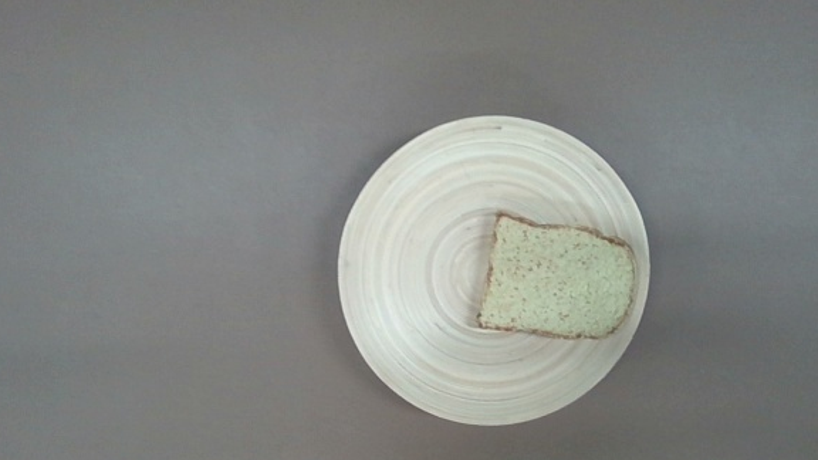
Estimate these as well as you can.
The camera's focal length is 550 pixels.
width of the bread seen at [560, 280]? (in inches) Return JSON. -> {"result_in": 5.5}
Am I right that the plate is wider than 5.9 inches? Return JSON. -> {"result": true}
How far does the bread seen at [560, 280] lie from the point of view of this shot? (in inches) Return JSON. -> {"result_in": 21.1}
